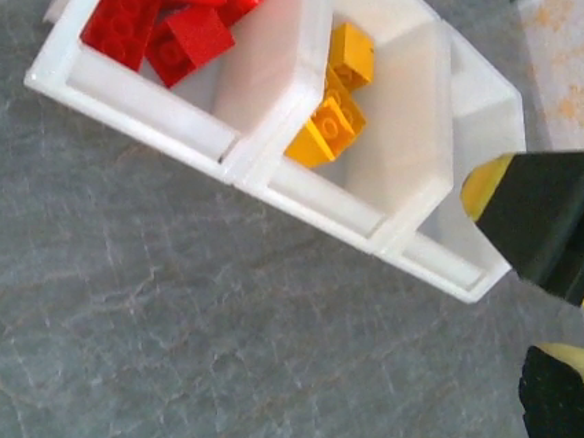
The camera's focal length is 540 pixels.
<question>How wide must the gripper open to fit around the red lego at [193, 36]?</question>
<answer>3.2cm</answer>
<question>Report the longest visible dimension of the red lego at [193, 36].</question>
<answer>4.8cm</answer>
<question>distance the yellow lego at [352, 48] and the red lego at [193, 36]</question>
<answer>14.7cm</answer>
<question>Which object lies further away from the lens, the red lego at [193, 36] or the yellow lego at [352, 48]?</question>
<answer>The yellow lego</answer>
